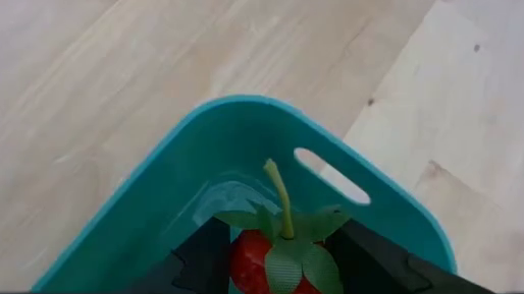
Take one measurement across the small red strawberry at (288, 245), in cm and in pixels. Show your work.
Real span: about 3.3 cm
Endpoints: (244, 293), (320, 213)
Span in the image = sqrt((320 - 244)^2 + (293 - 213)^2) = 110 px
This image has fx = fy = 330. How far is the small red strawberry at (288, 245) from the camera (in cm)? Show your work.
Distance = focal length * real span / span in the image = 330 * 3.3 / 110 = 9.9 cm
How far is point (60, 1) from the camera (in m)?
0.169
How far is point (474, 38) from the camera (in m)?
0.204
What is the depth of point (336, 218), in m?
0.097
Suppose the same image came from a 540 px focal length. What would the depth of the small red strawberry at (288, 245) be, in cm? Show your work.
Distance = focal length * real span / span in the image = 540 * 3.3 / 110 = 16.2 cm
